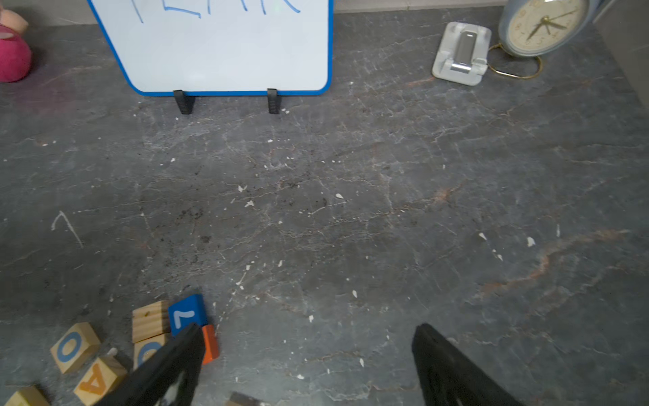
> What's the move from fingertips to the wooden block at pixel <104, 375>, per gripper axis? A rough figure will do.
Looks like 8 in to the left, 6 in down and 2 in forward.
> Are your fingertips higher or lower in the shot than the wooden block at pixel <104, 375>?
In the shot, the fingertips appear higher than the wooden block at pixel <104, 375>.
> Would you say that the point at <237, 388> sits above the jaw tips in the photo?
No.
